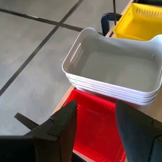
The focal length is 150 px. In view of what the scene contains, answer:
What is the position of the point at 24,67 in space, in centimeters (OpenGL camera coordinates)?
(-70.4, 16.4, -182.3)

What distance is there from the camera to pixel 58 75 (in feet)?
5.278

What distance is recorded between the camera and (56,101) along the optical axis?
145.3 centimetres

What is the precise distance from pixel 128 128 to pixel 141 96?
0.185 m

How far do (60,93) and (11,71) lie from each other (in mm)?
792

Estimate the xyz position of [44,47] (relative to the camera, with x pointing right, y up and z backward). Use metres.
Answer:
(-0.471, 0.442, -1.916)

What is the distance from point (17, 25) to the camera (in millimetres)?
2359

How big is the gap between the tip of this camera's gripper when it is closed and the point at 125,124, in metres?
0.028

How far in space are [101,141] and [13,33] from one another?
238.7cm

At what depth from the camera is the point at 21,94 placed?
161.7cm

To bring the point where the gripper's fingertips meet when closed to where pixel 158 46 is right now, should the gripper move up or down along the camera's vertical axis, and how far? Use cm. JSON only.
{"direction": "up", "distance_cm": 9.6}

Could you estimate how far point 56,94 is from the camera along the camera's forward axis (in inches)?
58.73

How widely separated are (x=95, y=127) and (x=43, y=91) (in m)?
1.252

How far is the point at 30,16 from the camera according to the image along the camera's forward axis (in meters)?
2.410

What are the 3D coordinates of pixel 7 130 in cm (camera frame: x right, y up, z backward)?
(-72.7, -48.5, -144.1)

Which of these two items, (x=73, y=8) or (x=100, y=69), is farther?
(x=73, y=8)

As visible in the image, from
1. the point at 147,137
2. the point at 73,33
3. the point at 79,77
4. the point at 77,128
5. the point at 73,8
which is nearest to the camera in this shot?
the point at 147,137

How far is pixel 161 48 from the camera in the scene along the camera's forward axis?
1.019ft

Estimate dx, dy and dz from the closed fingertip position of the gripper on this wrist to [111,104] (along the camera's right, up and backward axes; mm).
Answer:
(51, -29, -192)

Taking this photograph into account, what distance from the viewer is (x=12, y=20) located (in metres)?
2.507

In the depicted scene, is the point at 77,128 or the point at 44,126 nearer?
the point at 44,126

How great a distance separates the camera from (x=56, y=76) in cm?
160.7

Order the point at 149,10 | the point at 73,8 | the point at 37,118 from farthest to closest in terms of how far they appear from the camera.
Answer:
the point at 73,8 → the point at 37,118 → the point at 149,10

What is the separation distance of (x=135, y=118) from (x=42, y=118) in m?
1.424

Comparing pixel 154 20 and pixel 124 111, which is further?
pixel 154 20

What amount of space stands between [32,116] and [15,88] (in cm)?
46.6

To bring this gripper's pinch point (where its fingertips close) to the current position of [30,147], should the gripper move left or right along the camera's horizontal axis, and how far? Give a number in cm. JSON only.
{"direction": "left", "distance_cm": 2.6}
